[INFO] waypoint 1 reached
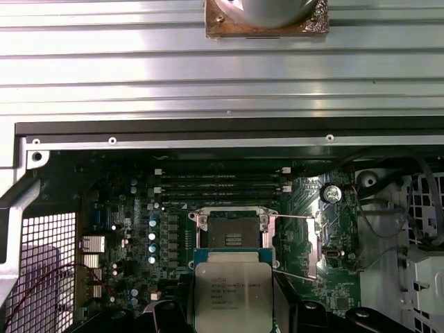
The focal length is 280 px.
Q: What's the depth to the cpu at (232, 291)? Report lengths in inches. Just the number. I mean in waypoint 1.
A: 5.7
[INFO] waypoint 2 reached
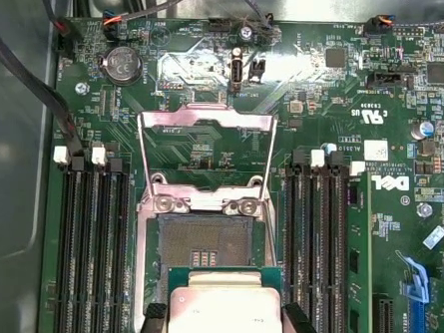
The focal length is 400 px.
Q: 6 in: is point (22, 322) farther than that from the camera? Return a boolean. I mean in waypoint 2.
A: true
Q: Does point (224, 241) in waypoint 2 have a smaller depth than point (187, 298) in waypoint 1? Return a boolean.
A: false
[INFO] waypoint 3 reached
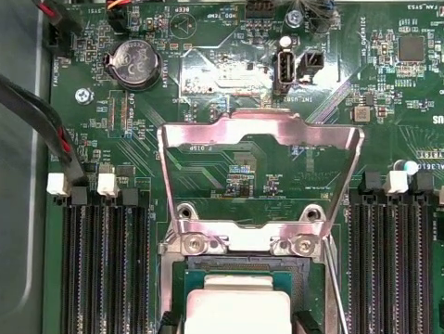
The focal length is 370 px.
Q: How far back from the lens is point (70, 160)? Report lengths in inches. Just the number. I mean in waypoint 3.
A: 5.6
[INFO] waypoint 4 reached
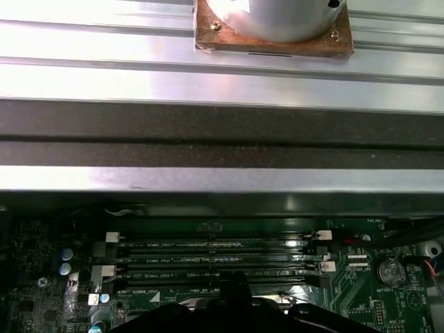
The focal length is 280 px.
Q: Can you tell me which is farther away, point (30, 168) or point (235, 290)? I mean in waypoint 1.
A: point (30, 168)
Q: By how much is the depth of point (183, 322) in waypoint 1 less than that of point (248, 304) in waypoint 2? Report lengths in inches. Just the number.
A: 2.0
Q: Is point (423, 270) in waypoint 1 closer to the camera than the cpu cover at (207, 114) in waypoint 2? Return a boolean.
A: false
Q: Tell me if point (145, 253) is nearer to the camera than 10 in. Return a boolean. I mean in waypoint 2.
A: true
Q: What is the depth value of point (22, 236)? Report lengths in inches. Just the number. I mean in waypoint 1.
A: 8.2
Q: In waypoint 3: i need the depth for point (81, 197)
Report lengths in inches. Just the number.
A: 5.6
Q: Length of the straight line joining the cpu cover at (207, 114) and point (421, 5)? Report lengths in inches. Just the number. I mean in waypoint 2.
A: 6.7
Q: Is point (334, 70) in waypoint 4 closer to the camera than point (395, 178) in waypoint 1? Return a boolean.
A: true
